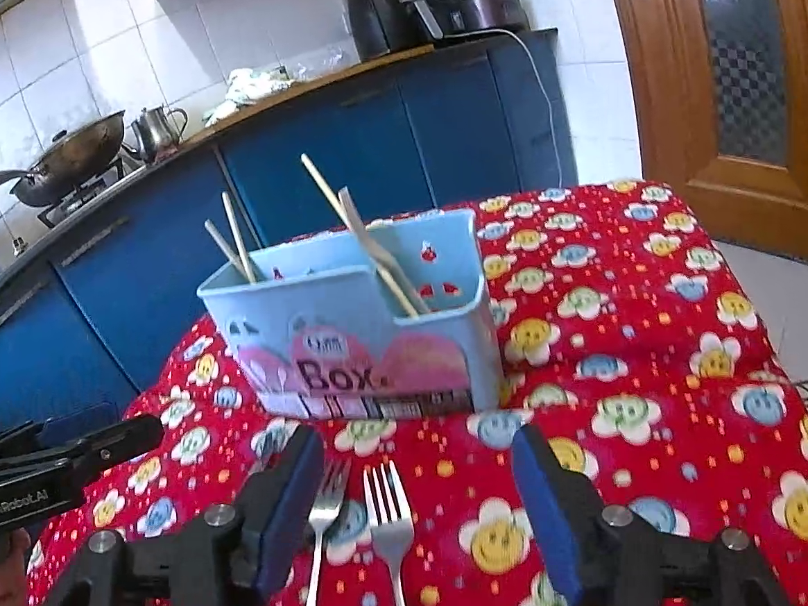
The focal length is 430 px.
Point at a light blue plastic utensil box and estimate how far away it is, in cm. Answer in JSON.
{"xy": [323, 342], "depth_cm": 25.4}
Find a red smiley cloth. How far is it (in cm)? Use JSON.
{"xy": [639, 358], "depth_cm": 26.5}
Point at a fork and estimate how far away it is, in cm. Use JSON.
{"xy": [388, 509], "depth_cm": 21.7}
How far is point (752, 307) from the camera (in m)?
0.243
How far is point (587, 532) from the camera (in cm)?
7.2
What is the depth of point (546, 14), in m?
1.181
